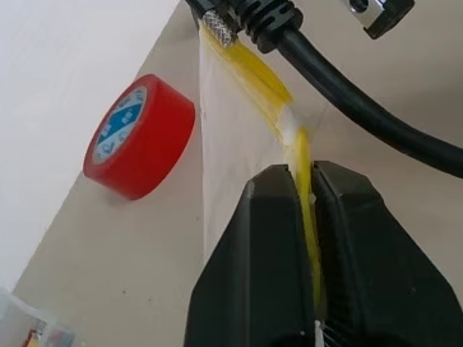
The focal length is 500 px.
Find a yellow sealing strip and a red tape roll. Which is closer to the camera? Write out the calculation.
Yellow sealing strip: pixel (250, 72), depth ≈ 12.5 cm
Red tape roll: pixel (138, 144), depth ≈ 43.4 cm
Comparison: 12.5 < 43.4
Closer: yellow sealing strip
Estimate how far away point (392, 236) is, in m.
0.071
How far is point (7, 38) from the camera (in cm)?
72.2
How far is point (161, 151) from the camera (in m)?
0.443
